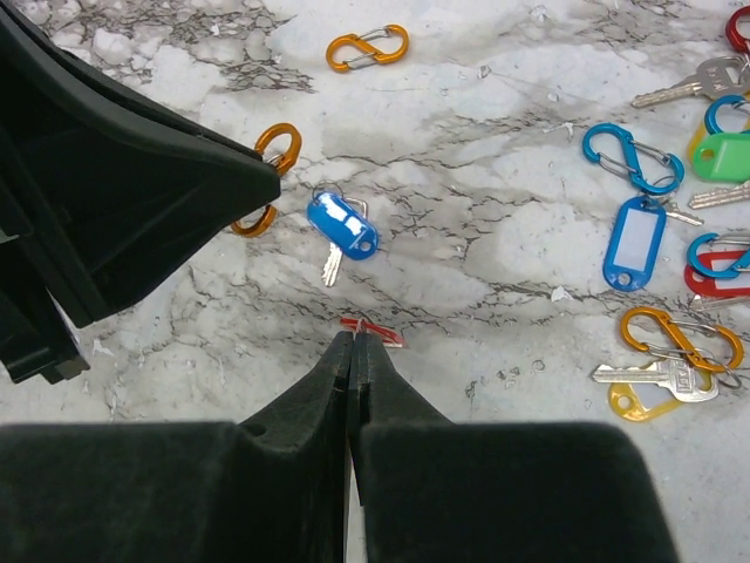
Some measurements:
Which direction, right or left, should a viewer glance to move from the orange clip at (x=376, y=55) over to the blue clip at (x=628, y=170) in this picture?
Right
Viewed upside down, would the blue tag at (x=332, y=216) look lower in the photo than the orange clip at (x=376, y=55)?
No
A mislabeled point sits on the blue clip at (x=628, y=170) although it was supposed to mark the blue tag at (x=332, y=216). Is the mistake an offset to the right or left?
Right
